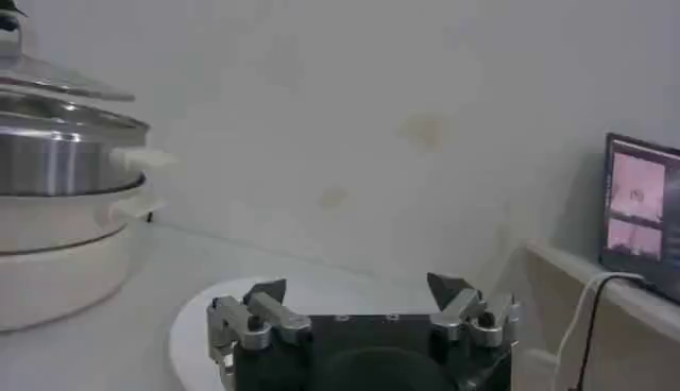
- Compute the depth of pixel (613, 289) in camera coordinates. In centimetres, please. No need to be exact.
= 47
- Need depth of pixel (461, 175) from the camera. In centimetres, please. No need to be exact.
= 69
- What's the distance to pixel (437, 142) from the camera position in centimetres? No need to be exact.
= 68
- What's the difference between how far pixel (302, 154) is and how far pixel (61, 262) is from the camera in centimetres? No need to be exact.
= 33
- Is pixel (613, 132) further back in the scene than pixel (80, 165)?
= Yes
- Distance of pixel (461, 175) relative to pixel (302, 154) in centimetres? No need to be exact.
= 32
